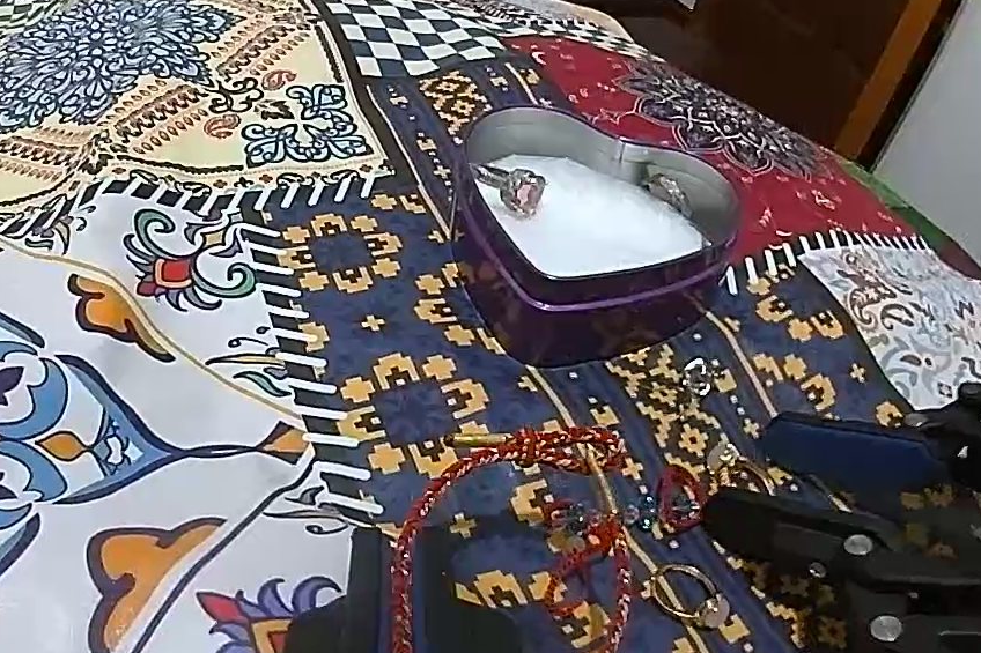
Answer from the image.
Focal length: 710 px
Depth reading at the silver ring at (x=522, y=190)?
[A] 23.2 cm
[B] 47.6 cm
[A]

